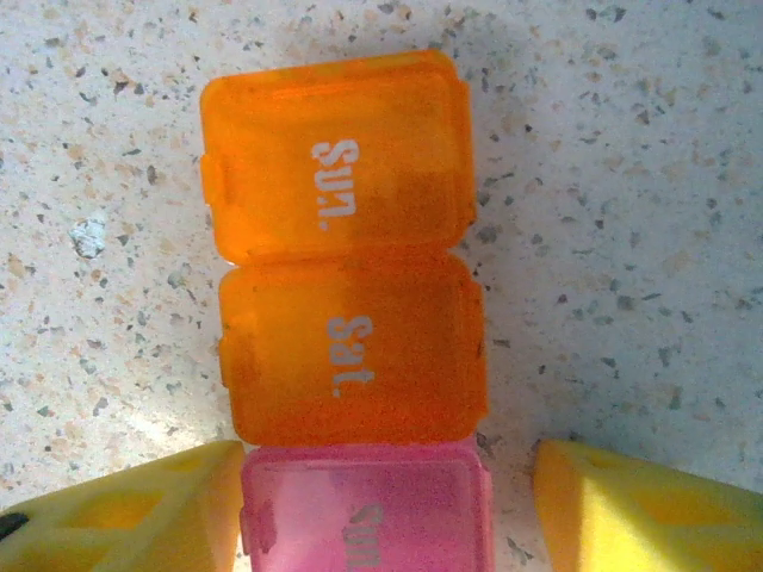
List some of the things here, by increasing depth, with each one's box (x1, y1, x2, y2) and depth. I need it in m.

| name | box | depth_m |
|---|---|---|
| orange pill box | [201, 51, 474, 266] | 0.068 |
| orange pill box | [219, 254, 486, 446] | 0.071 |
| pink pill box | [241, 441, 494, 572] | 0.072 |

